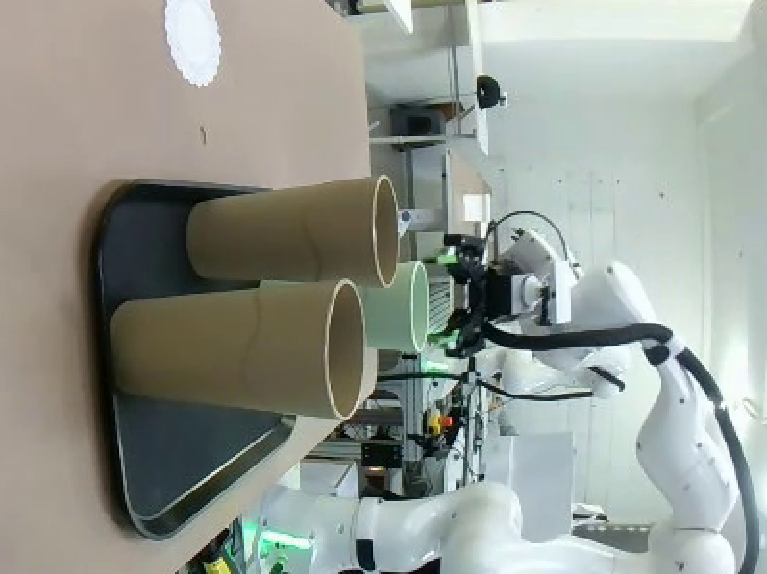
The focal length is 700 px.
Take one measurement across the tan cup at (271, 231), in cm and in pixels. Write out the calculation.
Real size ~ 16.4 cm
Edge pixels: (187, 231), (396, 231)
Apparent size = 396 - 187 = 209 px
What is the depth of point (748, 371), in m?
4.07
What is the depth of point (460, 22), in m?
3.69
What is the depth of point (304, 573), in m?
0.96
